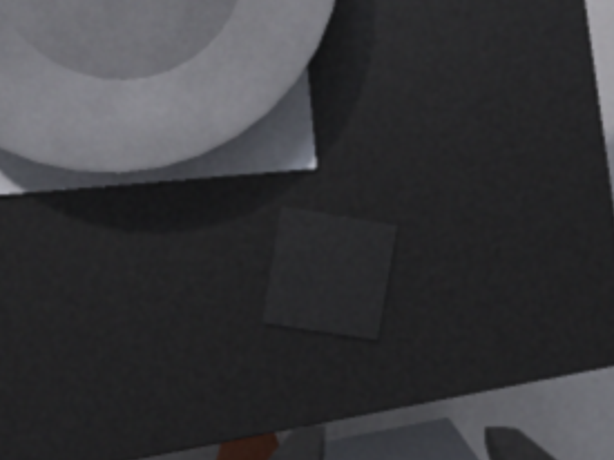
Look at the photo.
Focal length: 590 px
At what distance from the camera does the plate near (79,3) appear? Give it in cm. 29.9 cm
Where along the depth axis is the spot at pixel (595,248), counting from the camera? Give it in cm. 31.6 cm
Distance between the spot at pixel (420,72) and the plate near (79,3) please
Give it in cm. 17.4 cm
